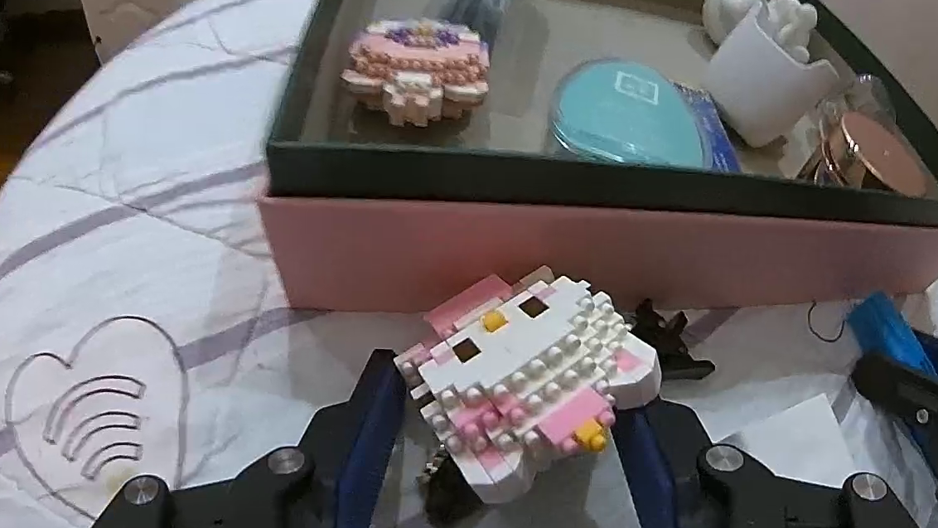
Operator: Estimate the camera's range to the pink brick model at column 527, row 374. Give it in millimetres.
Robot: 85 millimetres
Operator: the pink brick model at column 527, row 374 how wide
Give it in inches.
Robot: 1.6 inches
